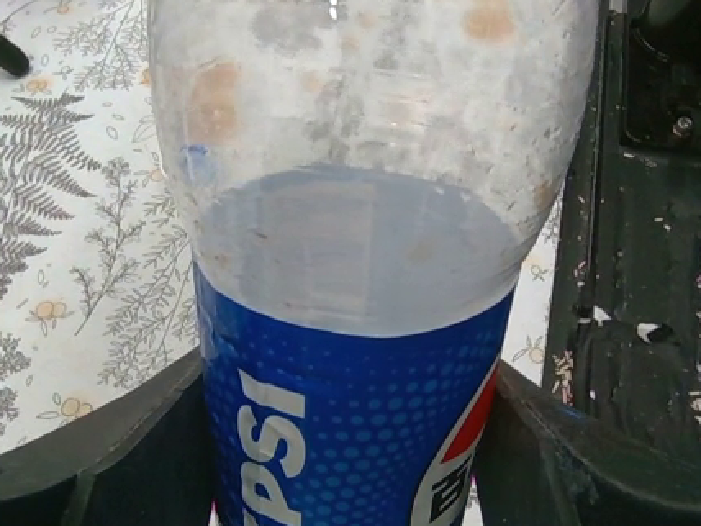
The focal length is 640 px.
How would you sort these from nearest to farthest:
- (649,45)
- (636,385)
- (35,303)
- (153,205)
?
(636,385)
(35,303)
(153,205)
(649,45)

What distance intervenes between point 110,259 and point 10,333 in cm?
6.5

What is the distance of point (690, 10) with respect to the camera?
406 mm

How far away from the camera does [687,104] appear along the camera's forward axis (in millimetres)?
422

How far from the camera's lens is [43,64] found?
45.0 cm

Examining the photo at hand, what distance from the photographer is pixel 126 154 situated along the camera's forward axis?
0.408m

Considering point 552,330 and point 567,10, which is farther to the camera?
point 552,330

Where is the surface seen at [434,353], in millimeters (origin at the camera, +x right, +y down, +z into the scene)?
(12, 13, 90)

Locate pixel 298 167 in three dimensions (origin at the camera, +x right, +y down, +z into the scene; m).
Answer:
(-0.006, -0.012, 0.079)

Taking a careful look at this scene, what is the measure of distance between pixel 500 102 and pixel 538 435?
46mm

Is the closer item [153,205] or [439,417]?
[439,417]

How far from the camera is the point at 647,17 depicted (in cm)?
43.6

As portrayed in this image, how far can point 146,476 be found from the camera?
8.8cm

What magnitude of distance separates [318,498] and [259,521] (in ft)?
0.049

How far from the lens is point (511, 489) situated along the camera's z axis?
0.327 feet

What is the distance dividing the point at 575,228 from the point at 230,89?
1.108 feet

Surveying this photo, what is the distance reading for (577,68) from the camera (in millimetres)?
86

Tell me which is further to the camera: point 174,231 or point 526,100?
point 174,231

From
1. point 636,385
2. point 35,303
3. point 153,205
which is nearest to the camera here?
point 636,385

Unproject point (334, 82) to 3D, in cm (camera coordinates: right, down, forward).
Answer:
(-0.2, -2.1, 7.7)

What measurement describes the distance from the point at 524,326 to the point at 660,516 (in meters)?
0.300

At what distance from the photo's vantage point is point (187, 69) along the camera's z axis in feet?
0.276
